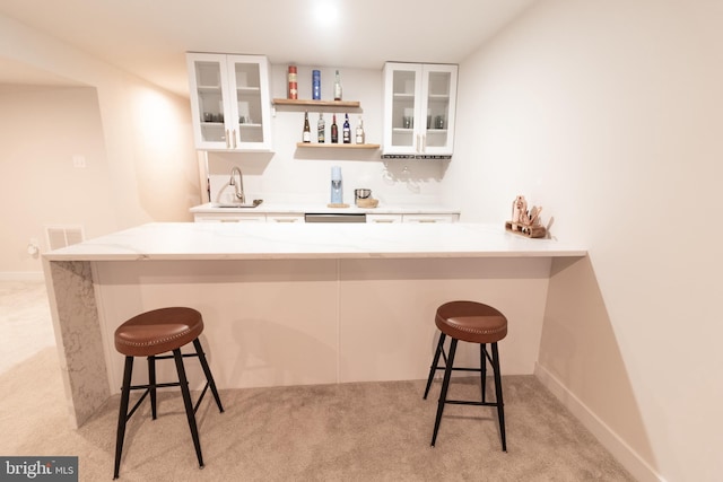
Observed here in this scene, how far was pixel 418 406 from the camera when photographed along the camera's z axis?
1.81m

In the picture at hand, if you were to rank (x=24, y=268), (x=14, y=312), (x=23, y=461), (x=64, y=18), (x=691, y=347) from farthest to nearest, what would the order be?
(x=24, y=268) → (x=14, y=312) → (x=64, y=18) → (x=23, y=461) → (x=691, y=347)

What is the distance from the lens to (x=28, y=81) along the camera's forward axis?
305 centimetres

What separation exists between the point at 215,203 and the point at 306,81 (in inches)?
64.9

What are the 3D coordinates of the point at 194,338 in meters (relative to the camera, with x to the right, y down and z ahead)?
(-0.73, 0.43, 1.48)

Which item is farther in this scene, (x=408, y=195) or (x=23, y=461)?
(x=408, y=195)

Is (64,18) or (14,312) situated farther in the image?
(14,312)

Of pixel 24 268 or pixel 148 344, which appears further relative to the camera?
pixel 24 268

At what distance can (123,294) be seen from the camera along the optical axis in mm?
1753

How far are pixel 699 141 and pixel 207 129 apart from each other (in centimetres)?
368

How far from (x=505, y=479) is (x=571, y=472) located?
0.96 feet

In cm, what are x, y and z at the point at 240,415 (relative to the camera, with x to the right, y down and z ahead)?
(-62, 90, 173)

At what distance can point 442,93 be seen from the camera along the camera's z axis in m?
3.55

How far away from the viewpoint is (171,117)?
4.73m

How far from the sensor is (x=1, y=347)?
2395mm

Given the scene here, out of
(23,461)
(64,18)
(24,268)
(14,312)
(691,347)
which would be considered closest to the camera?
(691,347)

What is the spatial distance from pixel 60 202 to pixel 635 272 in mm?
4809

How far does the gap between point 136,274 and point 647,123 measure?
242 cm

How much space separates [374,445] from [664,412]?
46.0 inches

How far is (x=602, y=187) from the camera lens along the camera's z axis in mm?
1566

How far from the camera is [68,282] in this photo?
156cm

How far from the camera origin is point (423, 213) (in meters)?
3.50

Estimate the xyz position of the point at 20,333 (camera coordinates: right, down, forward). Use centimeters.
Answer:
(-261, 71, 259)
